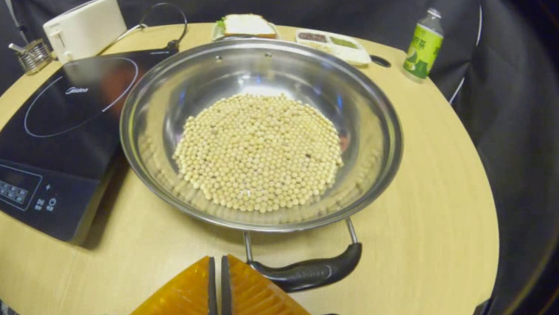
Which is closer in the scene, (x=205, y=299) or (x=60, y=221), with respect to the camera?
(x=205, y=299)

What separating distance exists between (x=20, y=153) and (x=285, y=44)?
1.267 ft

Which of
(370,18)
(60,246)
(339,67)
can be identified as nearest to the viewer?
(60,246)

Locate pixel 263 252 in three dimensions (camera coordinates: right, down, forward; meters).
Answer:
(-0.011, 0.096, 0.198)

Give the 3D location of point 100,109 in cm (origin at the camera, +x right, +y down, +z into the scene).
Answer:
(-20.5, -6.9, 21.7)

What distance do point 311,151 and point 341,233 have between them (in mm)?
105

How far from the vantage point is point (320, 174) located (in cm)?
24.9

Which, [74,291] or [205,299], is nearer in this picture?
[205,299]

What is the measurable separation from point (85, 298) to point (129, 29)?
2.817 ft

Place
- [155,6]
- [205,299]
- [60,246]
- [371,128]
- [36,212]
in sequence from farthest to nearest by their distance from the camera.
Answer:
1. [155,6]
2. [371,128]
3. [60,246]
4. [36,212]
5. [205,299]

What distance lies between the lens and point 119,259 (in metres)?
0.16

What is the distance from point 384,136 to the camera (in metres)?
0.24

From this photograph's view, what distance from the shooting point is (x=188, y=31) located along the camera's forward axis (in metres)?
0.51

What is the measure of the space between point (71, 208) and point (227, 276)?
5.75 inches

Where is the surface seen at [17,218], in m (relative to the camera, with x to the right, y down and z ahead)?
(-0.231, 0.063, 0.107)

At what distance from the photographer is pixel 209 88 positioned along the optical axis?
29.0 cm

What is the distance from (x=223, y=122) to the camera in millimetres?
273

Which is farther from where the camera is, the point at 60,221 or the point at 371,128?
the point at 371,128

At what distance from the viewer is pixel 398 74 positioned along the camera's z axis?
466 mm

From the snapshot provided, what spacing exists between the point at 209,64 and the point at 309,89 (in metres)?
0.14

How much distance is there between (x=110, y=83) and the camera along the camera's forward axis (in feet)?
0.83

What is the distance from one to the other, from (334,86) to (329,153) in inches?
4.20

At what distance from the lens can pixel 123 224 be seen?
0.611 ft
